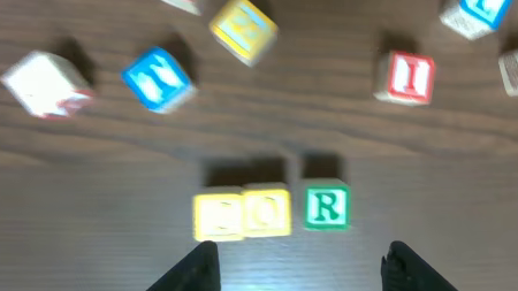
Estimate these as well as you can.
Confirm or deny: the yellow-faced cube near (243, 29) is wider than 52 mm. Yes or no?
No.
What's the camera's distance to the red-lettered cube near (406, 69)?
252 mm.
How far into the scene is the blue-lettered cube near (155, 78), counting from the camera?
235 mm.
